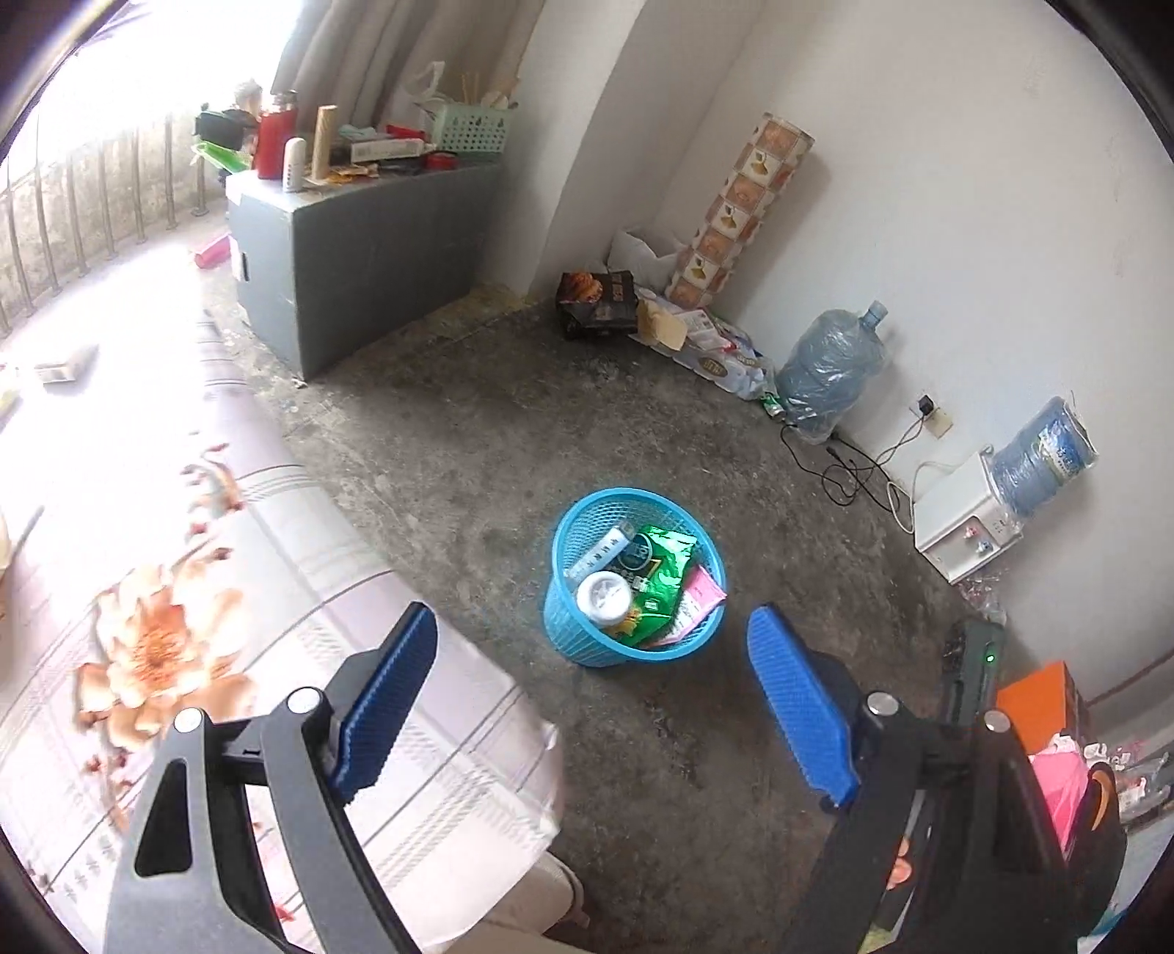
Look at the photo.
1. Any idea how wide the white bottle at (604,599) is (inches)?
Roughly 3 in
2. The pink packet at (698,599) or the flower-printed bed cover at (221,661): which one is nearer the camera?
The flower-printed bed cover
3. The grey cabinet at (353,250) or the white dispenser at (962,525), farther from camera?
The white dispenser
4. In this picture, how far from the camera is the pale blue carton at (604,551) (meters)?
Roughly 0.62 m
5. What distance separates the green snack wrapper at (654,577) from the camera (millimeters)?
Roughly 653 mm
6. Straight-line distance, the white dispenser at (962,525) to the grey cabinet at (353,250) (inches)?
Roughly 72 in
